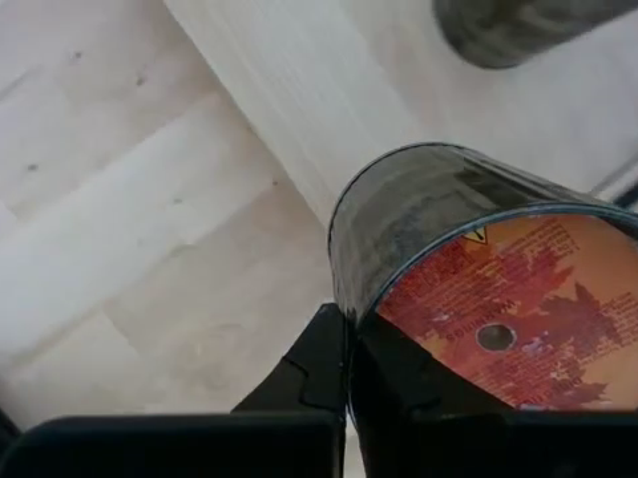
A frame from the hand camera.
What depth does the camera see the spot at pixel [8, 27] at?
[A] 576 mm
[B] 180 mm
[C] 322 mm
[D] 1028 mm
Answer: C
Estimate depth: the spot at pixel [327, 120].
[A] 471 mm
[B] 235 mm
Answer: B
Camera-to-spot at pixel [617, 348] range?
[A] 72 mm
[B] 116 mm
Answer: B
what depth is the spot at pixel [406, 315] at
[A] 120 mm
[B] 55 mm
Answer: A
